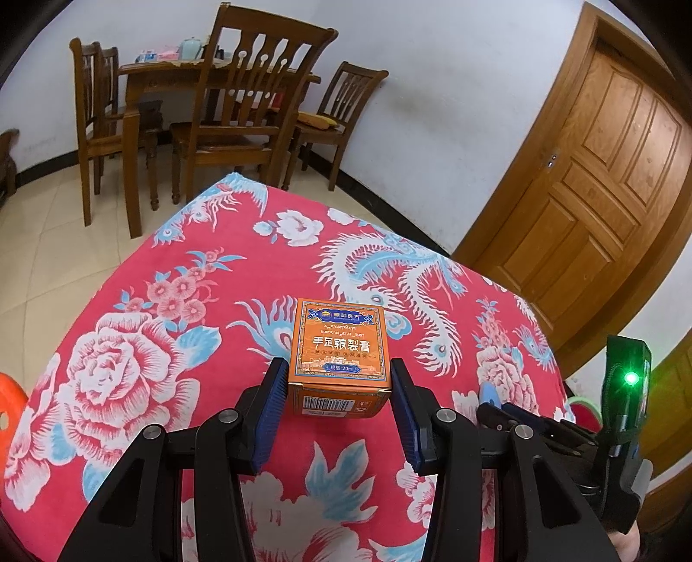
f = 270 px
In this picture, the orange carton located at (340, 356) is positioned, with respect to the red floral cloth located at (188, 324), to the right.
Pushing the orange carton located at (340, 356) to the red floral cloth located at (188, 324) moves it, in depth from the camera, farther
